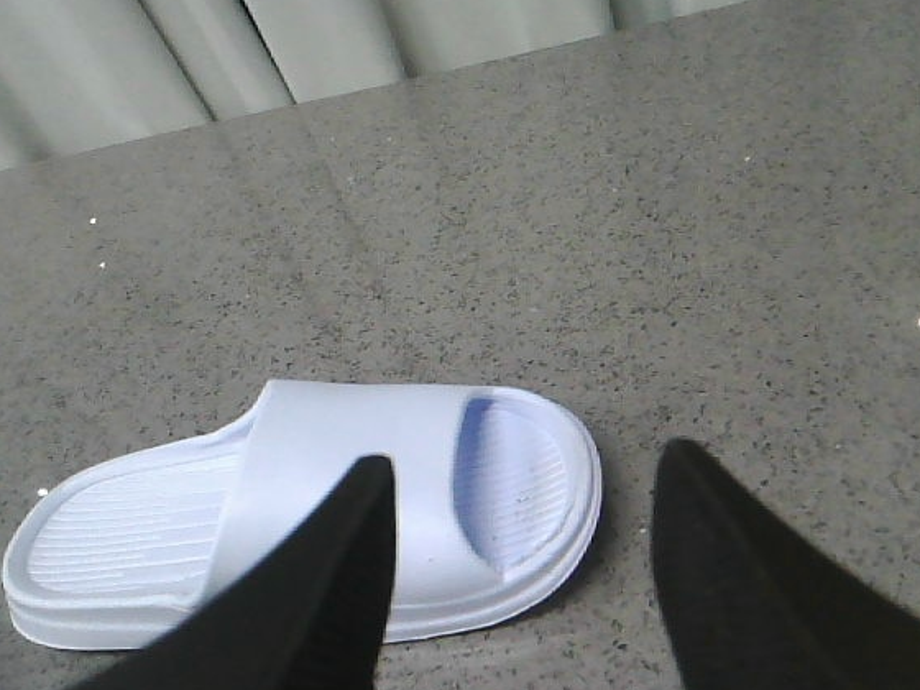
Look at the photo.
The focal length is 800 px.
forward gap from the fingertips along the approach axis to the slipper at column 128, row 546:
6.4 inches
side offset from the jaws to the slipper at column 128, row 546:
6.0 inches left
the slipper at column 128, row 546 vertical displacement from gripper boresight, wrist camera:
5.2 inches down
